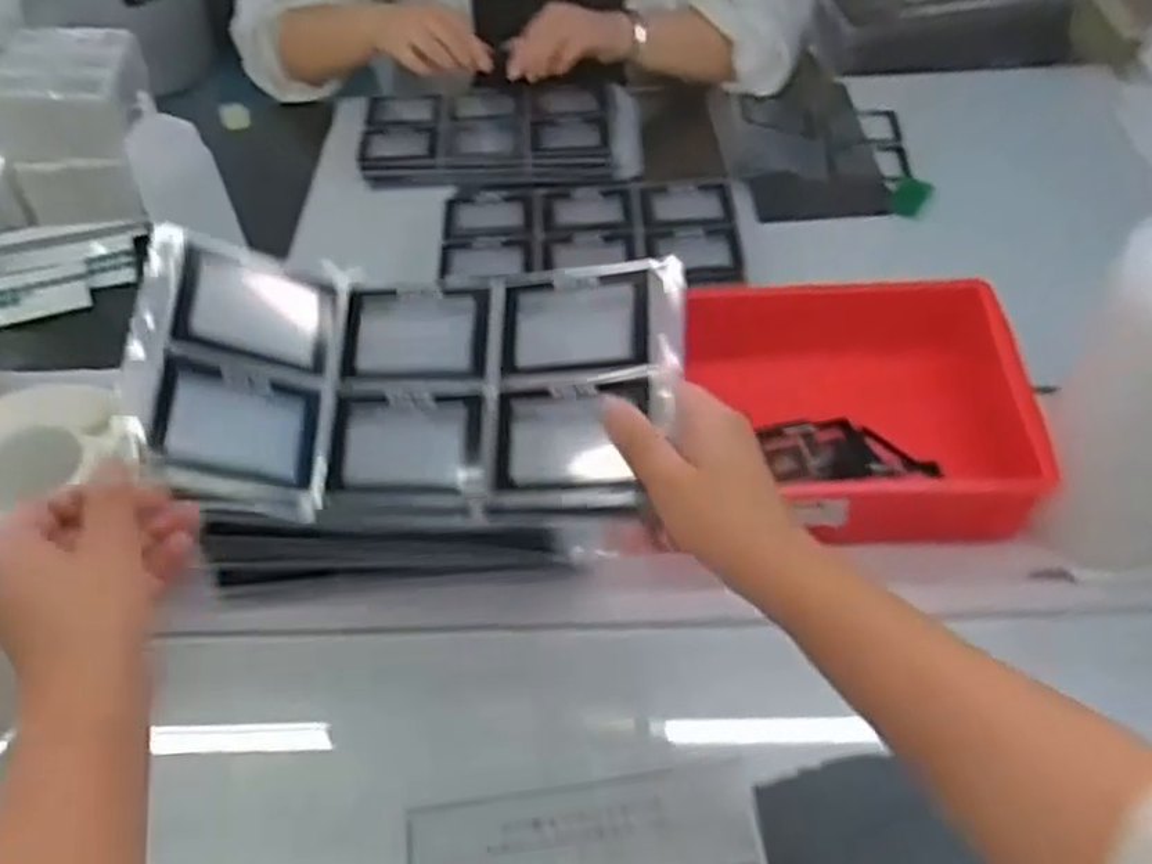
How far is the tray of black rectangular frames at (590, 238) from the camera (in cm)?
90.3
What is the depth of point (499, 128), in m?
1.06
